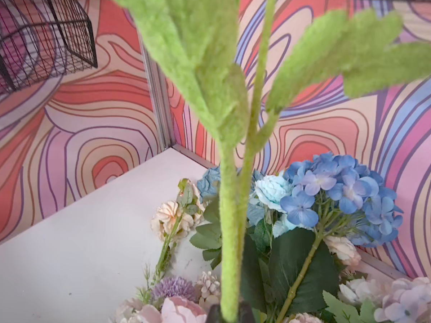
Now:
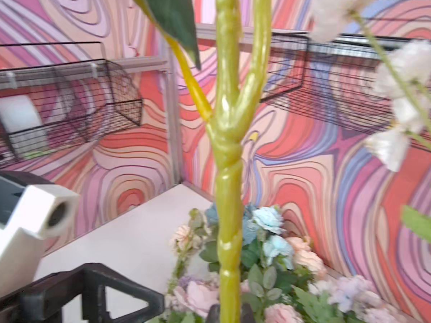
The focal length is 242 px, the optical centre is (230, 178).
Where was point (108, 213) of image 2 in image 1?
[82, 188]
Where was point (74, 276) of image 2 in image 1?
moved
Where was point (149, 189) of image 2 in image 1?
[133, 156]
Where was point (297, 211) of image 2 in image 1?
hidden
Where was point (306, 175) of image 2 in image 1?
[335, 129]
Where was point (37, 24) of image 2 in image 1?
out of view
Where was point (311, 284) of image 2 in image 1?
[344, 285]
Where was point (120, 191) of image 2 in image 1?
[93, 160]
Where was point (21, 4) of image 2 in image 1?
out of view
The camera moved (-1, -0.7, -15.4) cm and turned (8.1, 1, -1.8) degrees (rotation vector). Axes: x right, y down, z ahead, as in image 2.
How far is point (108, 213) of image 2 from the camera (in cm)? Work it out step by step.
In image 1: (82, 188)
Lens distortion: small
Without the rotation = (82, 188) rotated by (-8.1, -1, 1.8) degrees = (73, 218)
Shift in x = 73 - 108 = -35 px
Pixels from centre = 73 - 230 = -157 px
Depth = (focal length × move right - pixels from centre × move ahead) / shift = (242 × (-1) - (-157) × (-15.4)) / (-35) = (-242 - 2417.8) / (-35) = -2659.8 / (-35) = 76.0 cm
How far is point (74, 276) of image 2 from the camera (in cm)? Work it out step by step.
In image 1: it moved, so can't triangulate
Depth by eye ≈ 21.4 cm
